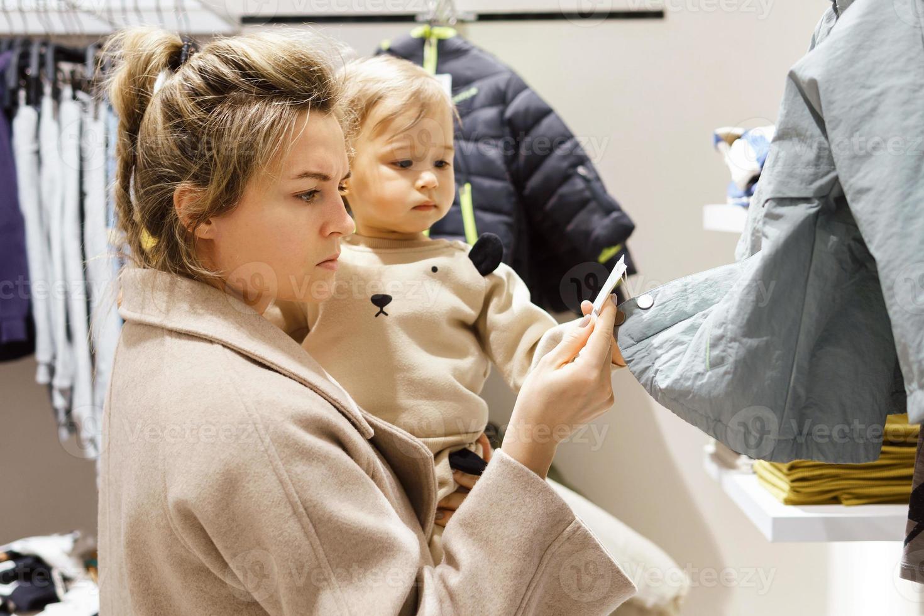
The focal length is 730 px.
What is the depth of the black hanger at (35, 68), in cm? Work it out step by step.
Edge pixels: (38, 40), (32, 104)
Real size ≈ 15.7 cm
Apparent size = √((38 − 32)² + (104 − 40)²) = 64 px
Depth = focal length × real size / apparent size = 730 × 15.7 / 64 = 179.1 cm
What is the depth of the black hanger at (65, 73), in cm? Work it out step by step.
Edge pixels: (56, 44), (56, 98)
Real size ≈ 13.6 cm
Apparent size = 98 − 44 = 54 px
Depth = focal length × real size / apparent size = 730 × 13.6 / 54 = 183.9 cm
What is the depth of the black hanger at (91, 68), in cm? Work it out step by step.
Edge pixels: (93, 42), (91, 93)
Real size ≈ 12.4 cm
Apparent size = √((93 − 91)² + (93 − 42)²) = 51 px
Depth = focal length × real size / apparent size = 730 × 12.4 / 51 = 177.5 cm
